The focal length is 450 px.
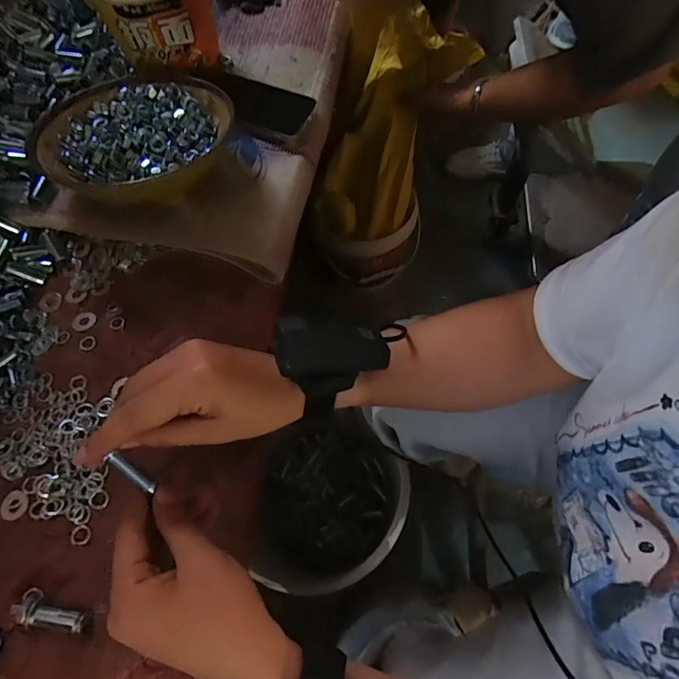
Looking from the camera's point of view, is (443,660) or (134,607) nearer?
(134,607)

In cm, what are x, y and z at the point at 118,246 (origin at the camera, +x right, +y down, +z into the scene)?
(-22.7, -9.5, 46.1)

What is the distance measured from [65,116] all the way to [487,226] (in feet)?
2.56

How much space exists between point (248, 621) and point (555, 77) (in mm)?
599

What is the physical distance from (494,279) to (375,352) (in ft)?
2.44

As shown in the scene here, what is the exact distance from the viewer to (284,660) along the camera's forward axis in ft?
0.73

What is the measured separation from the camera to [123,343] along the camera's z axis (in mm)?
415

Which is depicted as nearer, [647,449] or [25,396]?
[647,449]

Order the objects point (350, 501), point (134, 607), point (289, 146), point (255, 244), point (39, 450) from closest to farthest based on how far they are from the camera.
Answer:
point (134, 607), point (39, 450), point (255, 244), point (289, 146), point (350, 501)

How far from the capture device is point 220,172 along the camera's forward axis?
1.562 ft

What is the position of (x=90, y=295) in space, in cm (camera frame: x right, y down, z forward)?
(-24.7, -4.3, 44.6)

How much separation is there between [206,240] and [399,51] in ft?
1.28

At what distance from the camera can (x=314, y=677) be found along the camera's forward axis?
0.742ft

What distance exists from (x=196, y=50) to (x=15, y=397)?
17.22 inches

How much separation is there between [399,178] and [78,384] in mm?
594

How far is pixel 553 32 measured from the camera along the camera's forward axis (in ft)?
2.51

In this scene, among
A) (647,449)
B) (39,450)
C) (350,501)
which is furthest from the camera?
(350,501)

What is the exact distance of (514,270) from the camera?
941 mm

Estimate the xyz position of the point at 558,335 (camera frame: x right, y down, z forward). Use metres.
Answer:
(0.145, -0.003, 0.298)

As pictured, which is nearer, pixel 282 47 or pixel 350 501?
pixel 282 47

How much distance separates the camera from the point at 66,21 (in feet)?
1.97

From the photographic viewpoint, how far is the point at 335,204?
798mm

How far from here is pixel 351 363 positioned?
0.27 m
